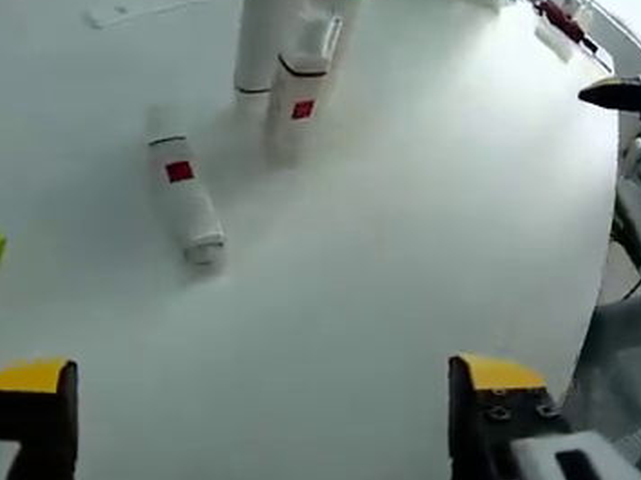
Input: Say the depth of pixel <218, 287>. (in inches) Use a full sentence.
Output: The z-distance from the camera to pixel <218, 287> is 8.7 inches.
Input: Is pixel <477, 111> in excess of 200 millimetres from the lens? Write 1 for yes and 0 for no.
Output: 1
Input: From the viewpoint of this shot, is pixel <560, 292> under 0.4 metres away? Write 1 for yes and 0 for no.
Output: 1
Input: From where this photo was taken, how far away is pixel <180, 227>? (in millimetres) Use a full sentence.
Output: Pixel <180, 227> appears at a camera distance of 208 millimetres.
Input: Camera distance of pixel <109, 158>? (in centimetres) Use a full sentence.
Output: The distance from the camera to pixel <109, 158> is 24.2 centimetres.
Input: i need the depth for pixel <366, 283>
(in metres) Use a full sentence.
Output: The camera is separated from pixel <366, 283> by 0.253 metres.
